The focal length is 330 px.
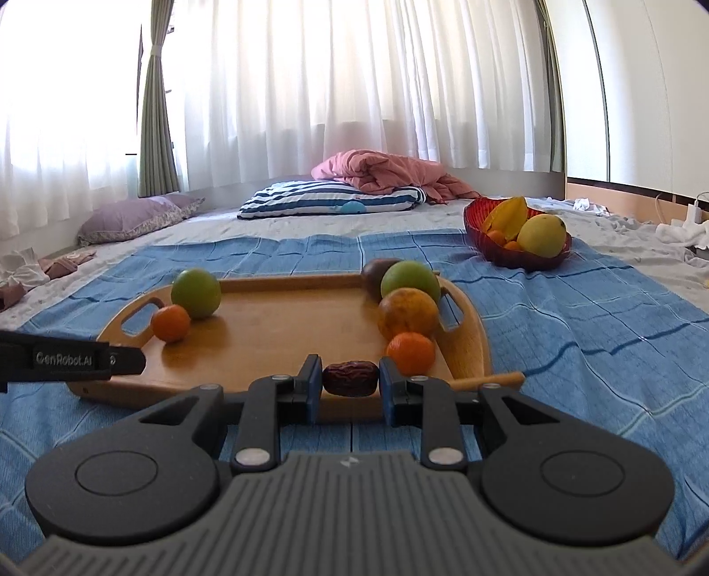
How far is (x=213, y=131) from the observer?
5.272ft

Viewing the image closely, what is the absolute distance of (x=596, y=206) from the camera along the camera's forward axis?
3.649 ft

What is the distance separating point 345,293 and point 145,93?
1.77 m

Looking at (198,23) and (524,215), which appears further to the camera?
(198,23)

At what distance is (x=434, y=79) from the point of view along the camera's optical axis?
150.9 cm

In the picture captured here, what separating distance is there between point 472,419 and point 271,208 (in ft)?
4.00

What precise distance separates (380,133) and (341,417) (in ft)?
5.48

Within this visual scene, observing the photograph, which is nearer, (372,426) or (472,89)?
(372,426)

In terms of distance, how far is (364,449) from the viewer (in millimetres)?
187

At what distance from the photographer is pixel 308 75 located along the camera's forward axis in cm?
151.3

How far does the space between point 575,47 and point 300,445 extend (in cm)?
191.3

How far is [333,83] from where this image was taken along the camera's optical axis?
1523 millimetres

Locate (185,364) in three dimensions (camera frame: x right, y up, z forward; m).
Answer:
(-0.151, -0.075, 0.271)

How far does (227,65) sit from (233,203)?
0.82m

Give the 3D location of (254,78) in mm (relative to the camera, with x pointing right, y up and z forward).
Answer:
(-527, 1119, 1511)

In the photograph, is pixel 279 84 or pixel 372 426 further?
pixel 279 84

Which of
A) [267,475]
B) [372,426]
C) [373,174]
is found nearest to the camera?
[267,475]

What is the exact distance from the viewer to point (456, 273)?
0.47 m

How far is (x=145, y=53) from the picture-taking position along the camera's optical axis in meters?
1.28

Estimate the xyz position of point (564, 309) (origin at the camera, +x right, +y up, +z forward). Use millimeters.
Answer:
(255, -32, 335)

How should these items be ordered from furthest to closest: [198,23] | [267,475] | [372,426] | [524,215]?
[198,23] > [524,215] > [372,426] > [267,475]

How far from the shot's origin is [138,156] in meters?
1.43

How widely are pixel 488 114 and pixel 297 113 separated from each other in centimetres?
105.1
